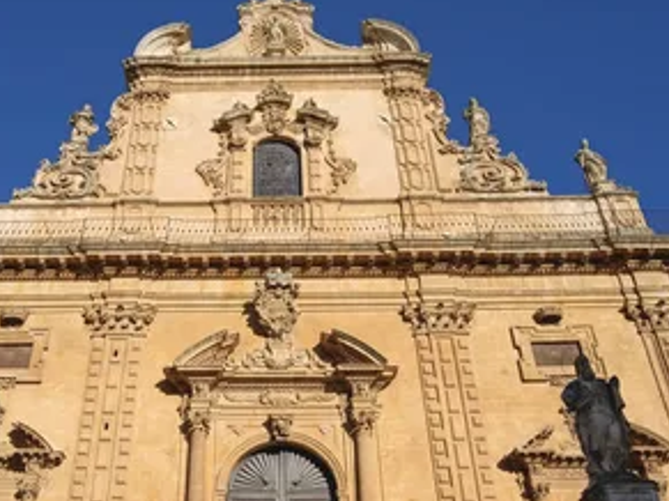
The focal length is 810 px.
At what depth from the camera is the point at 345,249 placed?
15.7 m

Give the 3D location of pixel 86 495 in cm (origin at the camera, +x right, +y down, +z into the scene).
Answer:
(-400, 394, 1240)

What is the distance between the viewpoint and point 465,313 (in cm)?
1531

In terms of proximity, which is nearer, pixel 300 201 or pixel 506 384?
pixel 506 384

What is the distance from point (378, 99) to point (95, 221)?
7206 mm

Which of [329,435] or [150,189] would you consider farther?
[150,189]

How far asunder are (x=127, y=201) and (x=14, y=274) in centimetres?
284

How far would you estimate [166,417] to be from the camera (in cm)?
1367

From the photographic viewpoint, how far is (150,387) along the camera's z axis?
46.1 feet

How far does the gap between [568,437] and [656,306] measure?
3.49 m

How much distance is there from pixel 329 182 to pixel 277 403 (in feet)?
18.5

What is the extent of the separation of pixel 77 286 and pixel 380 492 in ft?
23.4

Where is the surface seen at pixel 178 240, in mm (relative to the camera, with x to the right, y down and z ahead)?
(-3145, -210, 16030)

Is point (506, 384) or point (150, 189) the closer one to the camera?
point (506, 384)

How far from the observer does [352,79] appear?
1977 centimetres

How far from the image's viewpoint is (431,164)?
18.0 m

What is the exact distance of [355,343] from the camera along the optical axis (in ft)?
47.5

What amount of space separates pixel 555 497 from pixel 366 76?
10.9 meters

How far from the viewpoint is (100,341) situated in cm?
1451

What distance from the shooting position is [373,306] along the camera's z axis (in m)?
15.5

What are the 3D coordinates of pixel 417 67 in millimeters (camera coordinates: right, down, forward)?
(1907, -4284, 19795)
